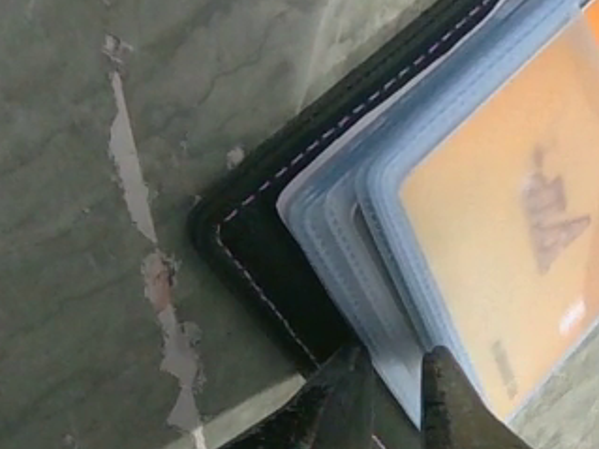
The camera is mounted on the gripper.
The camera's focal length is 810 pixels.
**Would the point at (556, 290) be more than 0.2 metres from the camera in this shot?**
No.

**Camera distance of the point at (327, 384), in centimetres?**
Roughly 11.7 centimetres.

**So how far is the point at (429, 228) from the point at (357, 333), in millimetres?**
My estimate is 26 millimetres.

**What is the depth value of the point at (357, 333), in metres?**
It's 0.142 metres away.

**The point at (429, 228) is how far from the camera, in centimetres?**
Depth: 12.7 centimetres.

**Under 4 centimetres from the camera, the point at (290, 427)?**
No.

